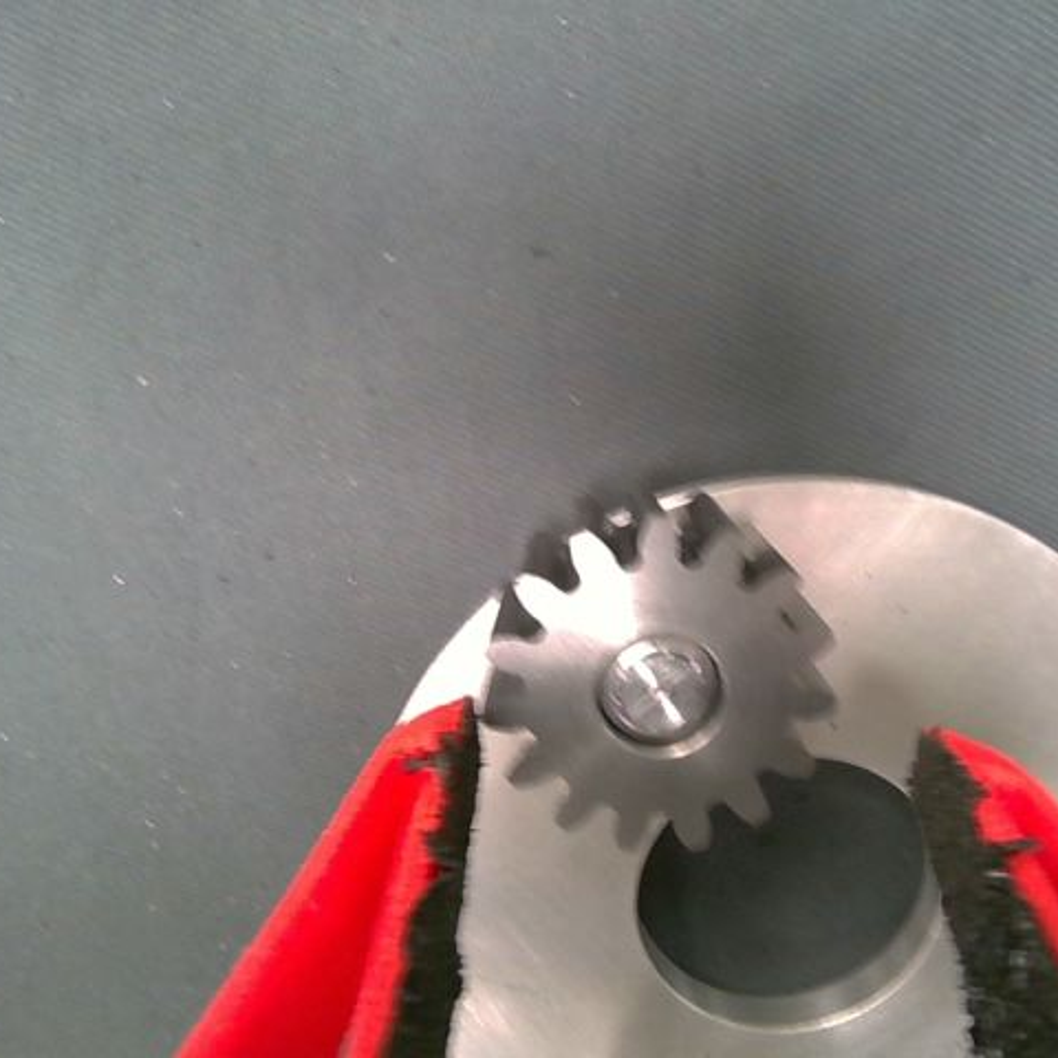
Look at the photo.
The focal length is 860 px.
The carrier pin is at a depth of 3.7 inches.
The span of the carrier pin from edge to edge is 0.5 inches.
